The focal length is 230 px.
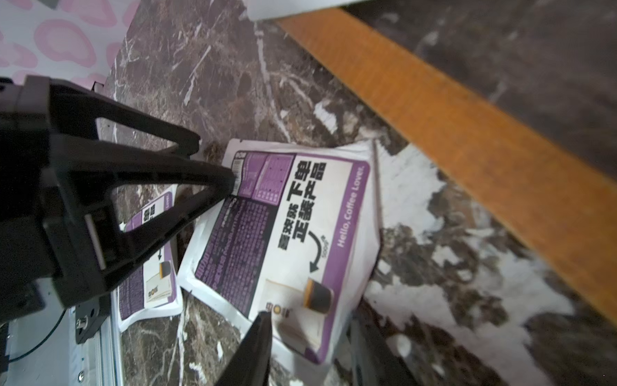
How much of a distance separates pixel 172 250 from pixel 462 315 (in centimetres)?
17.8

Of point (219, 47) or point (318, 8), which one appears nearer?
point (318, 8)

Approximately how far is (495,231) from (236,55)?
0.640ft

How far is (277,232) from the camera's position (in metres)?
0.121

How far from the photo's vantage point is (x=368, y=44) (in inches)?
3.48

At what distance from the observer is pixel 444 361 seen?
0.261ft

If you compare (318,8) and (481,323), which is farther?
(318,8)

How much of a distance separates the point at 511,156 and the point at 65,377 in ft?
1.520

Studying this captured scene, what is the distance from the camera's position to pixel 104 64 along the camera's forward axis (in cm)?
42.9

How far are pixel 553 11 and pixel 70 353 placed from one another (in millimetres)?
483

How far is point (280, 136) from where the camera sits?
0.141 metres

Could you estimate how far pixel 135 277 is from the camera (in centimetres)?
19.6

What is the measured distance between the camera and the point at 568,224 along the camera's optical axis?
52 mm

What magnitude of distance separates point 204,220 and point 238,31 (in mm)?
142

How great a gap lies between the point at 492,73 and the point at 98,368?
14.94 inches

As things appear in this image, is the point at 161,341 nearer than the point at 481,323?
No

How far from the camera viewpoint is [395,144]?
10.1cm

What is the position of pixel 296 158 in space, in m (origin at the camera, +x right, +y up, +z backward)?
(-0.006, 0.017, -0.127)

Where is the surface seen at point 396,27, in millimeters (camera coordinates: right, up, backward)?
(41, 72, -107)

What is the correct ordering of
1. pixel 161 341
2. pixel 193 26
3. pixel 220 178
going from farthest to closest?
pixel 193 26, pixel 161 341, pixel 220 178

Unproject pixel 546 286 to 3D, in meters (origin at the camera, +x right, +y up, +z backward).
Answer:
(0.071, -0.026, -0.069)

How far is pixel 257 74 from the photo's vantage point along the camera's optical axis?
0.537 ft

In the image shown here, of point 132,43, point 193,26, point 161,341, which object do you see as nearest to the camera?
point 161,341
